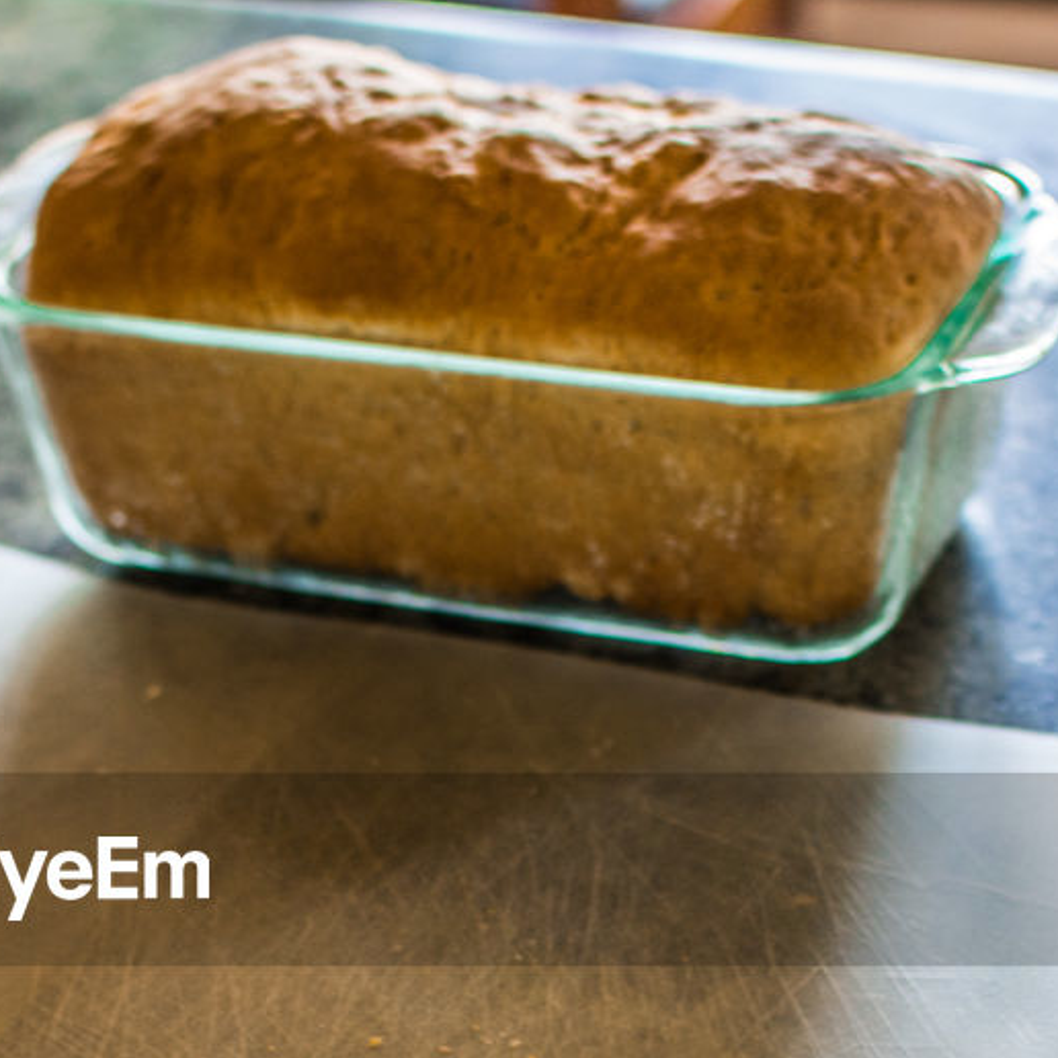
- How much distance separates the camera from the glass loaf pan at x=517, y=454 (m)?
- 0.746 m
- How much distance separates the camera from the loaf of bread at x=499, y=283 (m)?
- 0.730 m
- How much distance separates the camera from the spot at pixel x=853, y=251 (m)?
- 0.706 m
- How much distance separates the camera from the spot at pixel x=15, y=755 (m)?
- 0.771 m
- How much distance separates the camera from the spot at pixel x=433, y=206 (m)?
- 0.740 m
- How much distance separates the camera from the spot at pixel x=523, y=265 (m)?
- 0.729 m
